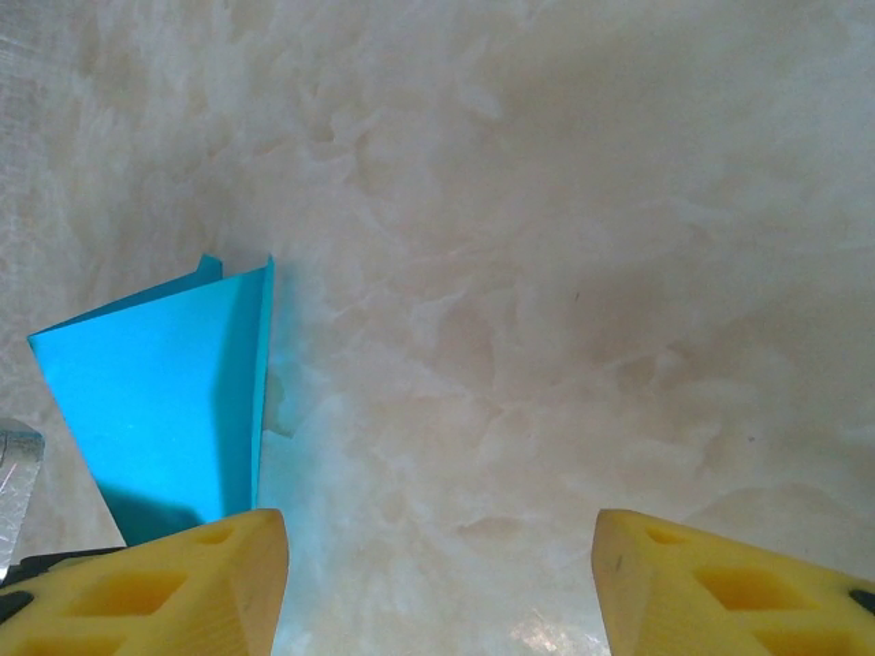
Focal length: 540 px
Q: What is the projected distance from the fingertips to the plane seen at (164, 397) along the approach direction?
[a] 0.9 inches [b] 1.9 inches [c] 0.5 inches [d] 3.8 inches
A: [d]
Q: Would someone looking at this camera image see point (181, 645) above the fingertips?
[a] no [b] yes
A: [a]
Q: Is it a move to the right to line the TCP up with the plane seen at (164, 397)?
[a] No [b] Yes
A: [a]
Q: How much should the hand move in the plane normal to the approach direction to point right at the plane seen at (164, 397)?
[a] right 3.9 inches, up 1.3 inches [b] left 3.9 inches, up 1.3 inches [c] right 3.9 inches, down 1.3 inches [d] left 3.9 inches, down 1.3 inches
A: [d]
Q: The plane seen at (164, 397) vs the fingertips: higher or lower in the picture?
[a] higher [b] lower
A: [a]
